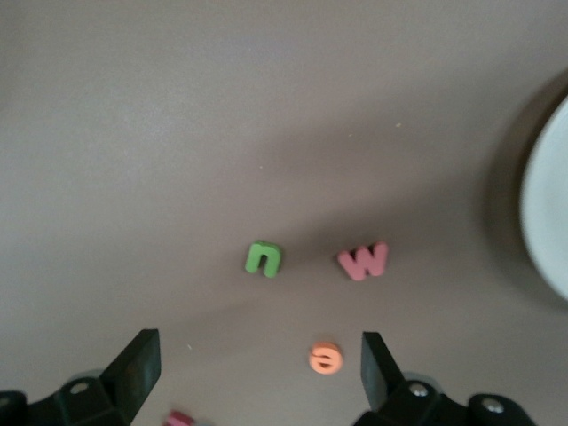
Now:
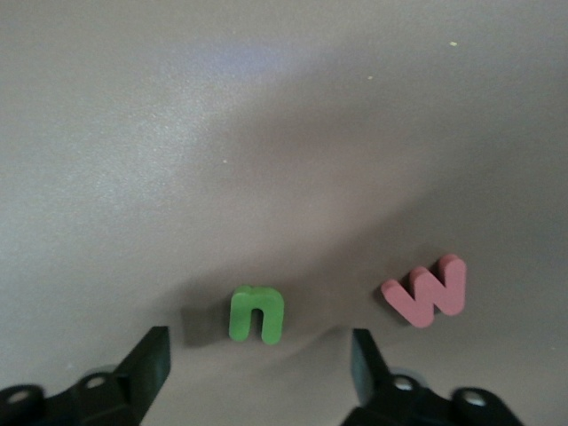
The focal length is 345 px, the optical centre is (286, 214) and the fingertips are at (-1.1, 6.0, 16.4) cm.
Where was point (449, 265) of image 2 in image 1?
[379, 247]
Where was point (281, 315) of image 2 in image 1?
[278, 262]
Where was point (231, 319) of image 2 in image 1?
[248, 259]
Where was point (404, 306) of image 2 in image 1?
[349, 267]
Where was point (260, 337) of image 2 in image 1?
[263, 272]
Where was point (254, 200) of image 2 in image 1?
[274, 191]
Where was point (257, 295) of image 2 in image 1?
[266, 247]
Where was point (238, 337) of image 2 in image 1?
[250, 270]
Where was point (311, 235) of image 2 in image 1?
[303, 217]
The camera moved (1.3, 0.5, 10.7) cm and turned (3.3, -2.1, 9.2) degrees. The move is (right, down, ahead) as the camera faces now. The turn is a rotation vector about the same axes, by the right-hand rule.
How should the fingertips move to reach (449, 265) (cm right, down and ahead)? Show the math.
In image 1: (379, 247)
Lens distortion: small
Without the rotation = (379, 247) rotated by (-3.3, 2.1, -9.2) degrees = (399, 251)
Shift in x = 399 - 449 = -50 px
Pixels from centre = 399 - 286 = 113 px
Depth = (focal length × move right - pixels from centre × move ahead) / shift = (345 × 1.3 - 113 × 10.7) / (-50) = (448.5 - 1209.1) / (-50) = -760.6 / (-50) = 15.2 cm
Right of the camera = (x - centre x) × depth / focal length = (449 - 286) × 15.2 / 345 = 7.2 cm
Down from the camera = (y - centre y) × depth / focal length = (265 - 214) × 15.2 / 345 = 2.2 cm
Offset = (right, down, depth) - fingertips = (7.2, 2.2, 15.2) - (-1.1, 6.0, 16.4) = (8.3, -3.8, -1.2) cm
Would closing now pinch that exact spot? no
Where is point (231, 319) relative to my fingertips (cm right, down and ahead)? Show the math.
In image 1: (248, 259)
Lens distortion: small
Without the rotation = (248, 259) rotated by (-3.3, 2.1, -9.2) degrees = (270, 284)
Shift in x = 270 - 231 = 39 px
Pixels from centre = 270 - 286 = -16 px
Depth = (focal length × move right - pixels from centre × move ahead) / shift = (345 × 1.3 - (-16) × 10.7) / 39 = (448.5 - (-171.2)) / 39 = 619.7 / 39 = 15.9 cm
Right of the camera = (x - centre x) × depth / focal length = (231 - 286) × 15.9 / 345 = -2.5 cm
Down from the camera = (y - centre y) × depth / focal length = (319 - 214) × 15.9 / 345 = 4.8 cm
Offset = (right, down, depth) - fingertips = (-2.5, 4.8, 15.9) - (-1.1, 6.0, 16.4) = (-1.4, -1.2, -0.5) cm
Would closing now pinch that exact spot? maybe
